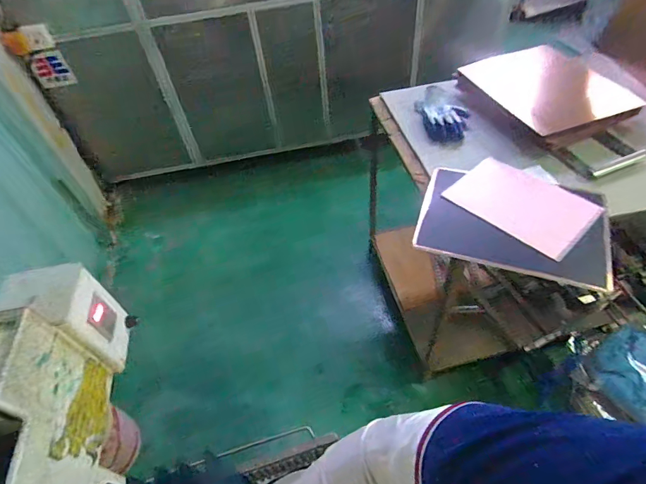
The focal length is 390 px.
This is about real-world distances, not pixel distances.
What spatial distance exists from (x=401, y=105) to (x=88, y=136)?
5.325ft

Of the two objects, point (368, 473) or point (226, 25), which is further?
point (226, 25)

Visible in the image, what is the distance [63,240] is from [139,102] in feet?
2.560

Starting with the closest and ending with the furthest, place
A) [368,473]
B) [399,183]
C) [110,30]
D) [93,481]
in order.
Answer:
[368,473], [93,481], [399,183], [110,30]

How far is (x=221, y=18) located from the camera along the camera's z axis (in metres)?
1.813

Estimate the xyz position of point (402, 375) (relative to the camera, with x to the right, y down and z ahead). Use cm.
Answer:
(34.3, 57.9, 169.1)

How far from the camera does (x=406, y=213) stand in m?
1.612

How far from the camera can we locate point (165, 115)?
206.6 cm

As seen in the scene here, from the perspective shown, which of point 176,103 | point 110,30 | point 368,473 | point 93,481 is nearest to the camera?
point 368,473

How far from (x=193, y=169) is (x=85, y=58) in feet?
2.247

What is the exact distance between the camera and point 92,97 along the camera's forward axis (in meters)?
1.927

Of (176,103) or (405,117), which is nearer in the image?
(405,117)

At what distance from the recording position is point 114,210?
209.0 cm

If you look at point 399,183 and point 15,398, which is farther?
point 399,183

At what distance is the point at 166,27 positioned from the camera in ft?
5.957

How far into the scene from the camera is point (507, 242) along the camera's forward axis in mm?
930

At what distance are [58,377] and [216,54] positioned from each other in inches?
67.50

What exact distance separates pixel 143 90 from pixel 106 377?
1.678 metres

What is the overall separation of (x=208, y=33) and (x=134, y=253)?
3.807 ft

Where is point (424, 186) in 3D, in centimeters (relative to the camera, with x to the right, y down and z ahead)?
(27.2, -14.8, 104.6)

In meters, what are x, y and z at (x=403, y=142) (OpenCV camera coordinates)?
(0.251, -0.310, 1.217)

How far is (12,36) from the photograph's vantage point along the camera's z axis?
1.630m

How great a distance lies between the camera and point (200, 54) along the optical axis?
75.08 inches
